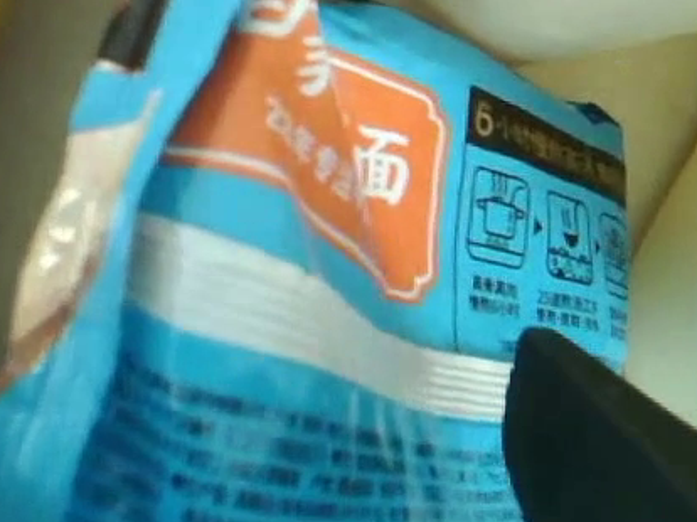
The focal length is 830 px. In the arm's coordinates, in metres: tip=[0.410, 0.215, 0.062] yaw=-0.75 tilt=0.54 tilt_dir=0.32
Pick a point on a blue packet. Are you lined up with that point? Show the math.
Blue packet: pixel (281, 433)
Going straight down, the gripper lands at: (257, 380)
Error right in the picture ≈ -0.005 m (as if seen from straight overhead; perspective puts the point's pixel right of the landing spot)
Error up in the picture ≈ -0.002 m
Picture right, in the arm's axes = (cos(yaw), sin(yaw)) = (cos(-0.75), sin(-0.75)) = (0.732, -0.682)
Picture up, in the arm's axes = (-sin(yaw), cos(yaw)) = (0.682, 0.732)
Move = error right * picture right + error up * picture up = -0.005 * (0.732, -0.682) + (-0.002) * (0.682, 0.732) = (-0.005, 0.002) m
Target = tip + move = (0.410, 0.215) + (-0.005, 0.002) = (0.405, 0.217) m
Length of the move = sqrt((-0.005)^2 + 0.002^2) = 0.005 m
Lined up (within 0.02 m)? 0.005 < 0.02, so yes
